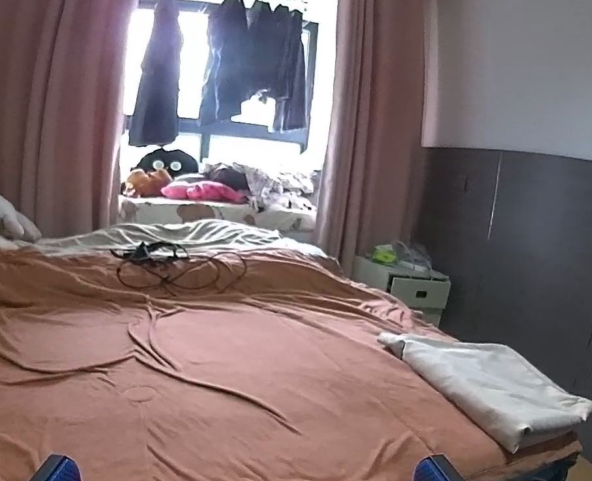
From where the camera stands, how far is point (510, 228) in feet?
6.03

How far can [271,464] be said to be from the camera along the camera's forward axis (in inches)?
17.49

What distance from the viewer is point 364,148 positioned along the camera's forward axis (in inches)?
87.98

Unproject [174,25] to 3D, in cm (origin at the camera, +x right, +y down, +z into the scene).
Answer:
(-68.3, -140.2, 218.4)

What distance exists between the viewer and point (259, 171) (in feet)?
7.64

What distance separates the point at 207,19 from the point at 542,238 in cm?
239.3

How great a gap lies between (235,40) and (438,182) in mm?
1510

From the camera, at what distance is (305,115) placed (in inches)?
98.55

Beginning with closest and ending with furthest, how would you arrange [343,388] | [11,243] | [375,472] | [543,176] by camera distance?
[375,472]
[343,388]
[11,243]
[543,176]

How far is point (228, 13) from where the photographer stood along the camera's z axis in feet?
7.52

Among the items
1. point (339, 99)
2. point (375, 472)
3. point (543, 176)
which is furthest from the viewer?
point (339, 99)

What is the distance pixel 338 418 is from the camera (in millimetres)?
578

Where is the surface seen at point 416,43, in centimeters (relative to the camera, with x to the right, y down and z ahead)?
(78.4, -129.4, 227.7)

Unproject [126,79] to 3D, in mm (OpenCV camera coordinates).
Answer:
(-810, -866, 1803)

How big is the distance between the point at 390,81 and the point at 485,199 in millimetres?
866

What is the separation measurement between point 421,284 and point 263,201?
967 mm

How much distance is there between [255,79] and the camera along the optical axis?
2.38m

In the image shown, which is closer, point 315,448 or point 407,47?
point 315,448

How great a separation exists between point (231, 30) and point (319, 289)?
188.5 centimetres

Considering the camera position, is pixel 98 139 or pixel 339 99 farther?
pixel 339 99

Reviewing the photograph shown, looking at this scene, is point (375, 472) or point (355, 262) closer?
point (375, 472)

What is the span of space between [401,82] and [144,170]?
5.624 ft

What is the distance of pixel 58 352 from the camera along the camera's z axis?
647 millimetres
